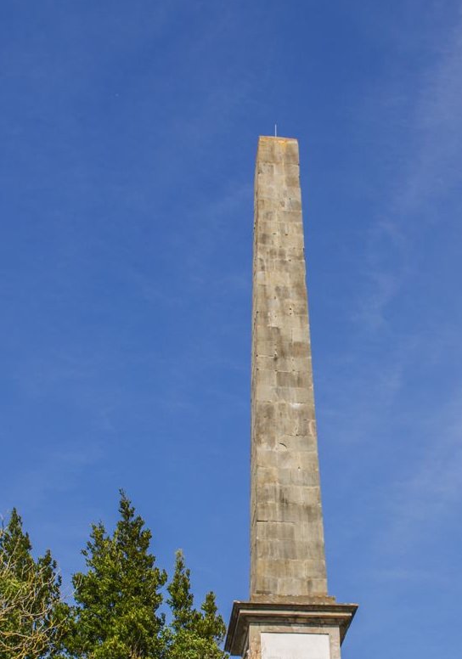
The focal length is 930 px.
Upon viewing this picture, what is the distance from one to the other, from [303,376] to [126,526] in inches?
332

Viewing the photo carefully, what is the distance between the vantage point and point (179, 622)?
18435 millimetres

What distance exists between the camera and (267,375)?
13.9 m

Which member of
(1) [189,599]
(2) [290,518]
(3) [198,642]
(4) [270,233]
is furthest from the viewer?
(1) [189,599]

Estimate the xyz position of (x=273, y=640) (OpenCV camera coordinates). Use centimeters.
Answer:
(53, 391, 1138)

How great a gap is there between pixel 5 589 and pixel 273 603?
3.52 meters

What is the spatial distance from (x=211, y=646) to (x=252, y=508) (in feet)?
9.44

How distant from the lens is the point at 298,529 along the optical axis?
12594 millimetres

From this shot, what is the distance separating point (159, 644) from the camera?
53.8 ft

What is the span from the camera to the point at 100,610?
18843mm

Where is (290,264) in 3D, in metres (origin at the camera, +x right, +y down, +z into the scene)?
(0.98, -1.05, 15.28)

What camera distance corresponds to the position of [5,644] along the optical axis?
35.2ft

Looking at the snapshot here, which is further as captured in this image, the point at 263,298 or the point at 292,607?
the point at 263,298

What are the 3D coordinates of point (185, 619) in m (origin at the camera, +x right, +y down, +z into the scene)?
(-0.93, 5.90, 18.46)

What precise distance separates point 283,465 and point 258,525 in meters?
1.00

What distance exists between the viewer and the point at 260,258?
15.3 metres

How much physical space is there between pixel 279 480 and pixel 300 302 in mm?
3160

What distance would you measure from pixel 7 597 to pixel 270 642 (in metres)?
3.59

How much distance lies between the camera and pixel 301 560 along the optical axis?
40.3 feet

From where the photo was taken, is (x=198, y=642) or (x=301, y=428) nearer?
(x=198, y=642)

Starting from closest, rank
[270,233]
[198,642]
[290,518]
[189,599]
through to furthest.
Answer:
[198,642] → [290,518] → [270,233] → [189,599]

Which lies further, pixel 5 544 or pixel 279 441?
pixel 5 544

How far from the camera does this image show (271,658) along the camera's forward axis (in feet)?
36.9
